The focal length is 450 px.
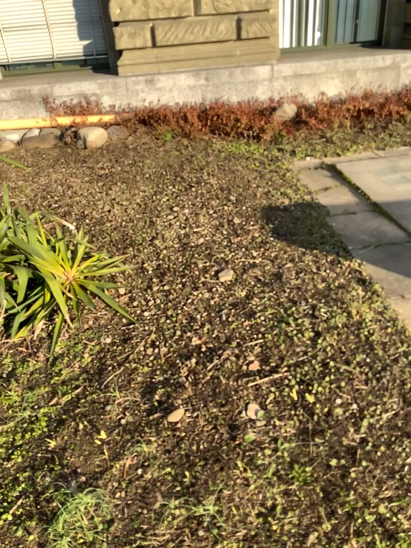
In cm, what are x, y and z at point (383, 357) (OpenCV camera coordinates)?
(72, 36, 183)

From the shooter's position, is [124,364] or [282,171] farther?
[282,171]

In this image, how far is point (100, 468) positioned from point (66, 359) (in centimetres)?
59

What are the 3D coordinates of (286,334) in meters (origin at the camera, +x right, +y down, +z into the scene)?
(0.36, 0.29, 1.97)

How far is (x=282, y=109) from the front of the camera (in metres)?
4.91

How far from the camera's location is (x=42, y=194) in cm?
362

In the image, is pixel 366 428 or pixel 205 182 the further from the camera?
pixel 205 182

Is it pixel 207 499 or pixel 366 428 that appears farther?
pixel 366 428

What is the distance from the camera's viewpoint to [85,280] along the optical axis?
225 cm

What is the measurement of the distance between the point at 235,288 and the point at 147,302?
1.47 ft

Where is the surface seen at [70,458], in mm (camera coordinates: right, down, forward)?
(-450, 639, 1518)

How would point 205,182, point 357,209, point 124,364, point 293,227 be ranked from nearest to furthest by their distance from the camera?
point 124,364
point 293,227
point 357,209
point 205,182

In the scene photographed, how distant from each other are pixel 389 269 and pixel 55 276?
1.73 metres

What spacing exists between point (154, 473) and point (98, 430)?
10.9 inches

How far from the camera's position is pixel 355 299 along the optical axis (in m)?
2.19

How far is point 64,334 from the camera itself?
6.79 feet

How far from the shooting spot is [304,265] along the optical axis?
8.16ft

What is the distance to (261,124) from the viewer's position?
483cm

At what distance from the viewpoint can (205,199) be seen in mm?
3383

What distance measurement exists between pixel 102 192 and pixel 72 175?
1.93 feet

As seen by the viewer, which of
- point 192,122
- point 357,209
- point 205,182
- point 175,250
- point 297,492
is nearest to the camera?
point 297,492

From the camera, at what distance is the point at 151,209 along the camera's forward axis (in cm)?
325

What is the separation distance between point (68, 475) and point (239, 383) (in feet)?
2.21
